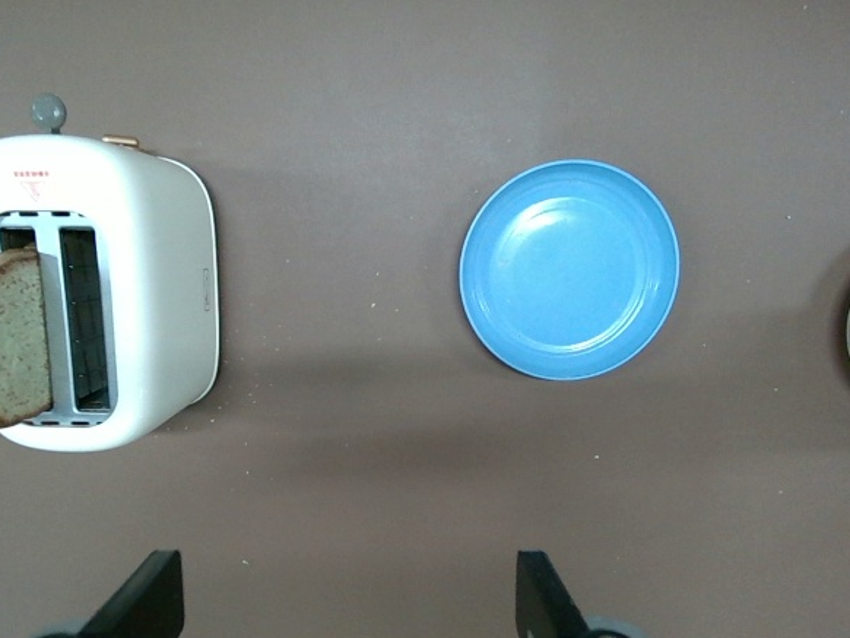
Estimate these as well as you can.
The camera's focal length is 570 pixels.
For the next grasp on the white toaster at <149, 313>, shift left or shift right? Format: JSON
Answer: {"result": "left"}
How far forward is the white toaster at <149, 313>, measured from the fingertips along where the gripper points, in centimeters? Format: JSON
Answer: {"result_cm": 23.9}
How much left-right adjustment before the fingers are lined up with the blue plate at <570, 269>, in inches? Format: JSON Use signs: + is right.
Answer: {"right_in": 7.1}
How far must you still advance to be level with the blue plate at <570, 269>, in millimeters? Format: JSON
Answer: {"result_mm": 374}
